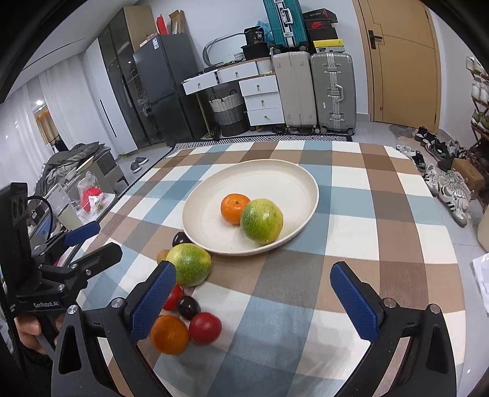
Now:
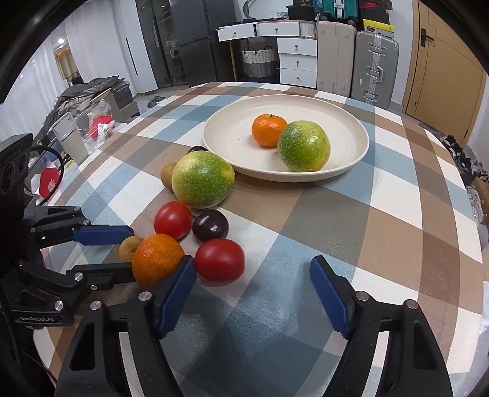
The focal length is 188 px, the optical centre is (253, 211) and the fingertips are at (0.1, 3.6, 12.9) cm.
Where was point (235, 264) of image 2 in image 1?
[214, 329]
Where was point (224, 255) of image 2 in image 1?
[206, 324]
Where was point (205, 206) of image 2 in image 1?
[195, 284]
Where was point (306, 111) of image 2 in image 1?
[266, 174]
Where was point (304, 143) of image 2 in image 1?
[258, 222]
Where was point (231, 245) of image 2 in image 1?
[209, 316]
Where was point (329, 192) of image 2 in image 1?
[289, 253]
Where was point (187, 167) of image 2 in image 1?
[175, 261]
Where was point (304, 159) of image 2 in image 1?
[261, 234]
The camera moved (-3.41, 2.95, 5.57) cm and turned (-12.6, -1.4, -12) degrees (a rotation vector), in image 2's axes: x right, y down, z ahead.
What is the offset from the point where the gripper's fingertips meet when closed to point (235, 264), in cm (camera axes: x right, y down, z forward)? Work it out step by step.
In image 1: (214, 329)
Lens distortion: too large to triangulate
Estimated depth: about 11.8 cm
Right of the camera: about -1.2 cm
Down from the camera: about 3.5 cm
From the fingertips = (right, down, depth) - fingertips = (-1.2, 3.5, 11.8) - (0.1, 3.6, 12.9) = (-1.3, -0.1, -1.1) cm
If I closed now, would that point be between the fingertips? yes
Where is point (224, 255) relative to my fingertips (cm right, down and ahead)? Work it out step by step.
In image 1: (206, 324)
Lens distortion: too large to triangulate
Estimated depth: about 11.6 cm
Right of the camera = (x - centre x) * depth / focal length = (224 - 253) * 11.6 / 188 = -1.8 cm
Down from the camera = (y - centre y) * depth / focal length = (255 - 211) * 11.6 / 188 = 2.7 cm
From the fingertips = (right, down, depth) - fingertips = (-1.8, 2.7, 11.6) - (0.1, 3.6, 12.9) = (-1.9, -0.9, -1.3) cm
If I closed now, would that point be between the fingertips? maybe
